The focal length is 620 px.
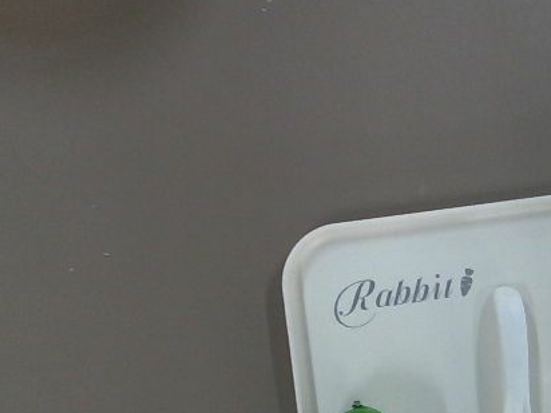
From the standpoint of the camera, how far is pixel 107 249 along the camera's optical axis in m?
0.375

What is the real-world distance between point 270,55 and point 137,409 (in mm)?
228

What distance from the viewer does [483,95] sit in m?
0.389

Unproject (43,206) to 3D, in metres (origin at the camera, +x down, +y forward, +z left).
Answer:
(0.000, 0.380, 0.137)

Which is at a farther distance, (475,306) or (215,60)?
(215,60)

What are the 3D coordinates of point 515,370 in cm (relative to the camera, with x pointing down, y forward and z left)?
(9.7, 35.4, -14.2)

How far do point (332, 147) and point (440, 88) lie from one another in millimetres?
78

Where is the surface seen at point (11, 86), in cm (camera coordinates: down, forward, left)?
(-7.2, 39.1, 15.8)

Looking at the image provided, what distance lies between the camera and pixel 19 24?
0.397 m

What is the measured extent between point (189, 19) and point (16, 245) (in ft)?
0.561

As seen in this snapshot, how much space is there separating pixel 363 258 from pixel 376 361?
6.2 centimetres

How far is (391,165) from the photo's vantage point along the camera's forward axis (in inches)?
15.06

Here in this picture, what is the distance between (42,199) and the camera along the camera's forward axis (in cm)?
38.0

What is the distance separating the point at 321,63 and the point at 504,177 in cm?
13.4

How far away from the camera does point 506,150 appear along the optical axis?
38.4 cm

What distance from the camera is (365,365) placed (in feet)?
1.184

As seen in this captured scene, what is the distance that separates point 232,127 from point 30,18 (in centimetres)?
13.9

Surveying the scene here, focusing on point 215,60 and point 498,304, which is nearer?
point 498,304

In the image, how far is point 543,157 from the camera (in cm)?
38.3

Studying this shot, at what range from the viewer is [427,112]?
387mm
